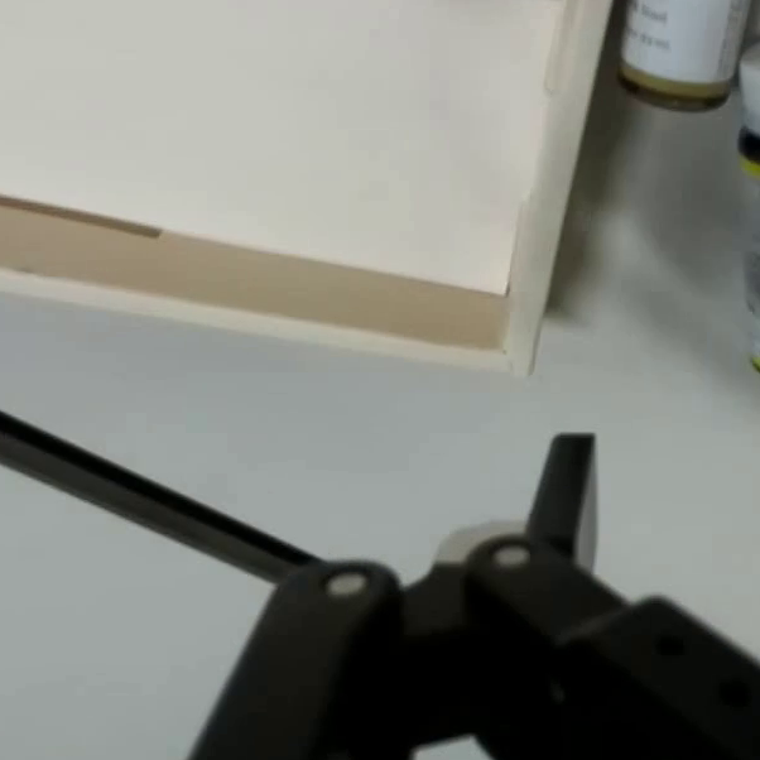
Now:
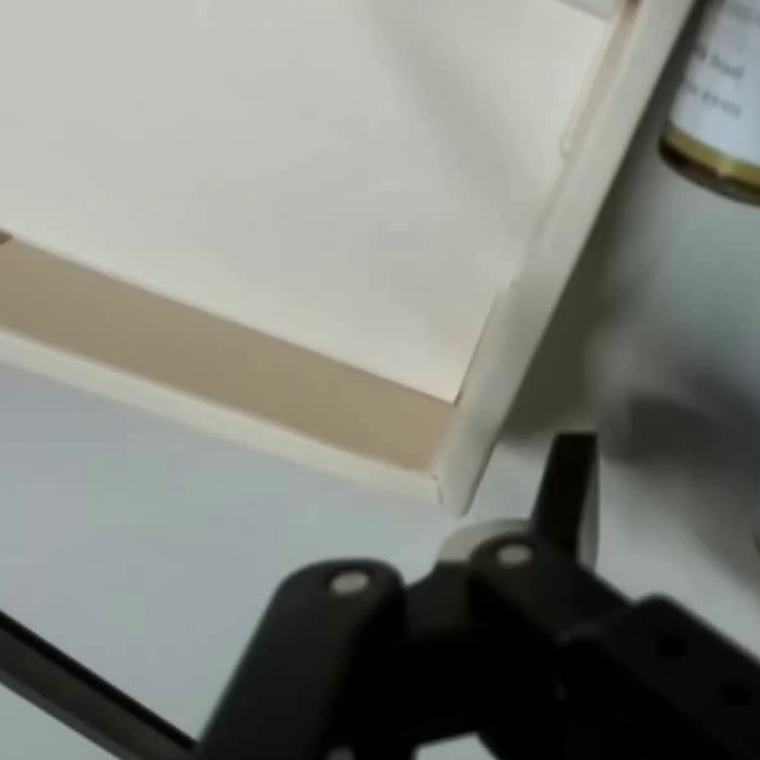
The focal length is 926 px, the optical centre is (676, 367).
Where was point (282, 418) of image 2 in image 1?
[385, 328]
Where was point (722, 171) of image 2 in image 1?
[665, 91]
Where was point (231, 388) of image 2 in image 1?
[345, 313]
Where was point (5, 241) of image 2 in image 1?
[158, 235]
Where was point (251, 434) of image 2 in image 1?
[367, 343]
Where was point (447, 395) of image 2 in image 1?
[499, 290]
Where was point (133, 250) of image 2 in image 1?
[247, 224]
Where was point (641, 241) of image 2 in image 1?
[620, 147]
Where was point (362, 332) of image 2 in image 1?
[426, 254]
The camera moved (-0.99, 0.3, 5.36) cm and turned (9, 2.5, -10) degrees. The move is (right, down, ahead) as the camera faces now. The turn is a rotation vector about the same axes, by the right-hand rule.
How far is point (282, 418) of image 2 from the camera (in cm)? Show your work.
Same point in image 1: (385, 328)
Lens distortion: small
Without the rotation = (385, 328) rotated by (-9, -2.5, 10) degrees = (338, 419)
Disparity in x = 338 - 282 = 56 px
Pixels from centre = 338 - 676 = -338 px
Depth = (focal length * move right - pixels from centre * move ahead) / disparity = (926 * (-0.99) - (-338) * 5.36) / 56 = (-916.74 - (-1811.68)) / 56 = 894.94 / 56 = 16.0 cm
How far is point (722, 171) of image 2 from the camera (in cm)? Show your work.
Same point in image 1: (665, 91)
Lens distortion: small
Without the rotation = (665, 91) rotated by (-9, -2.5, 10) degrees = (660, 241)
Disparity in y = 241 - 171 = 70 px
Pixels from centre = 241 - 367 = -126 px
Depth = (focal length * move down - pixels from centre * move ahead) / disparity = (926 * 0.3 - (-126) * 5.36) / 70 = (277.8 - (-675.36)) / 70 = 953.16 / 70 = 13.6 cm
